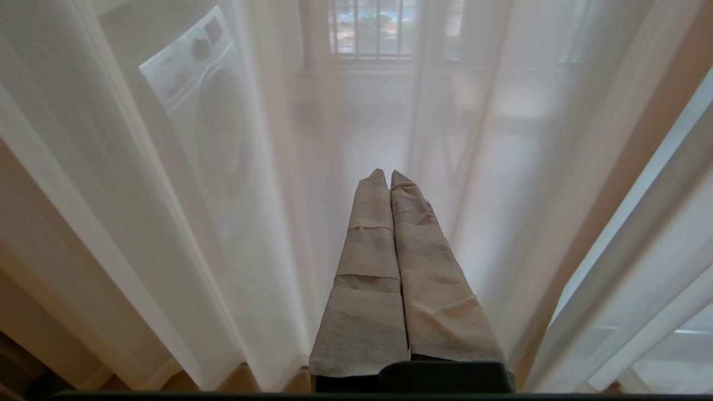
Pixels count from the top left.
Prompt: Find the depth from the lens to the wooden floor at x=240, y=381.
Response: About 42.6 inches.

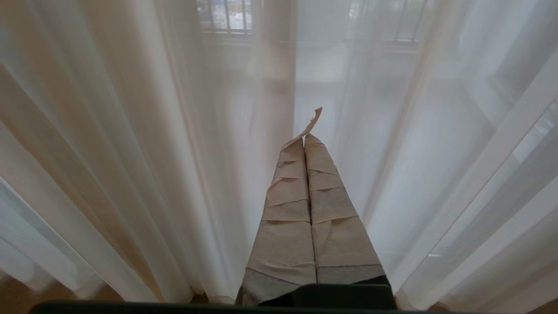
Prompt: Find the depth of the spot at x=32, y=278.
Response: About 40.6 inches.

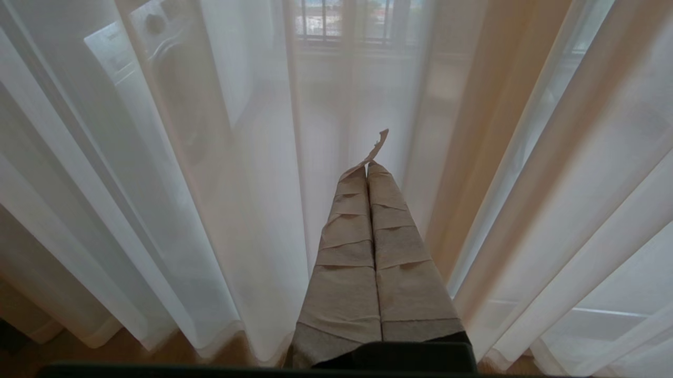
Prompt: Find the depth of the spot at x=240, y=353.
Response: About 41.2 inches.

